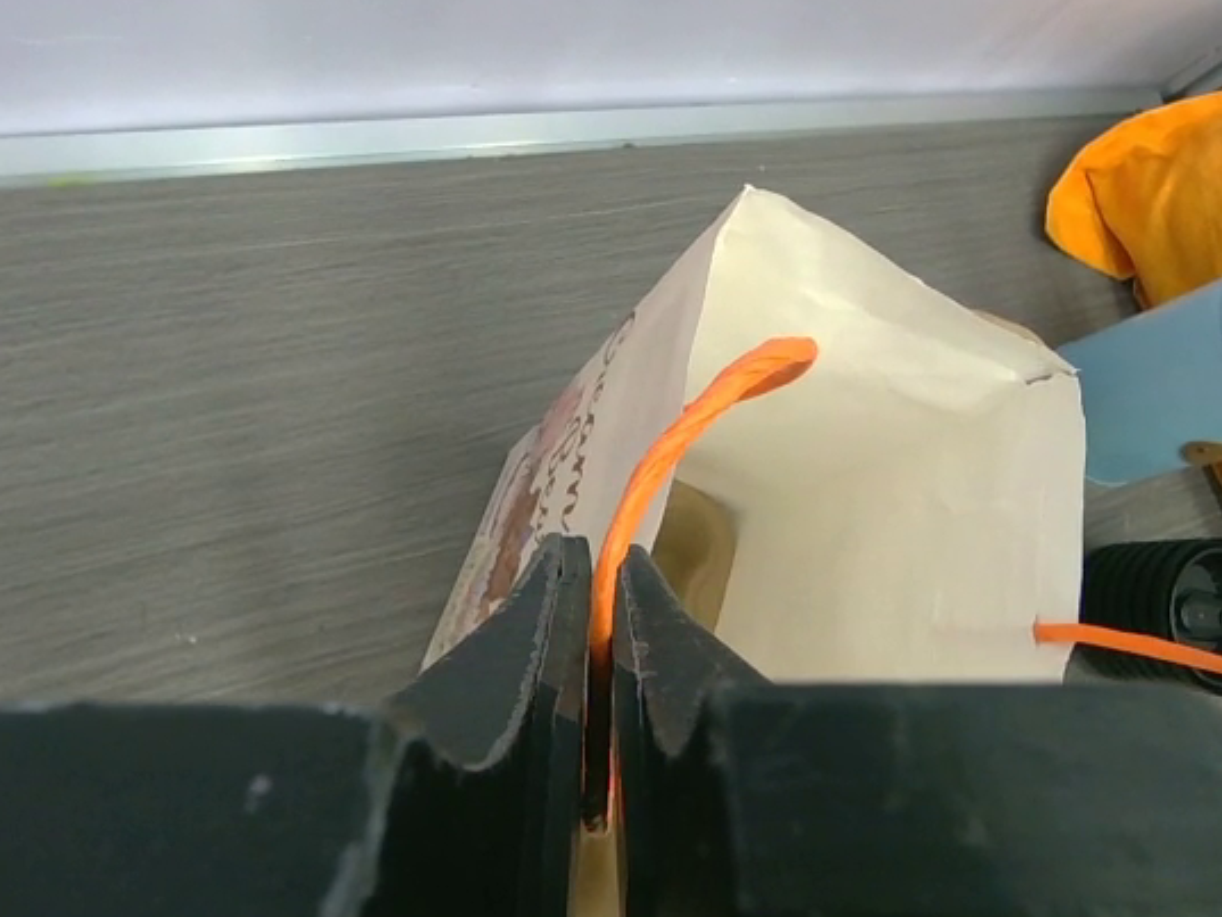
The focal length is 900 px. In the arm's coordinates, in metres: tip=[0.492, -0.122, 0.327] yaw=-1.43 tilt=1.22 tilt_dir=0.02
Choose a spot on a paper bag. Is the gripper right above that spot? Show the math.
Paper bag: at (893, 499)
Spot straight below the gripper: (384, 678)
Gap right in the picture: about 0.137 m
Gap up in the picture: about 0.046 m
Picture right, in the arm's axes = (cos(yaw), sin(yaw)) = (cos(-1.43), sin(-1.43)) = (0.140, -0.990)
Picture up, in the arm's axes = (-sin(yaw), cos(yaw)) = (0.990, 0.140)
Move = gap right * picture right + gap up * picture up = 0.137 * (0.140, -0.990) + 0.046 * (0.990, 0.140) = (0.065, -0.129) m
Target = tip + move = (0.492, -0.122) + (0.065, -0.129) = (0.557, -0.251) m
Distance to move = sqrt(0.065^2 + (-0.129)^2) = 0.144 m
Lined up (within 0.02 m)? 0.144 >= 0.02, so no
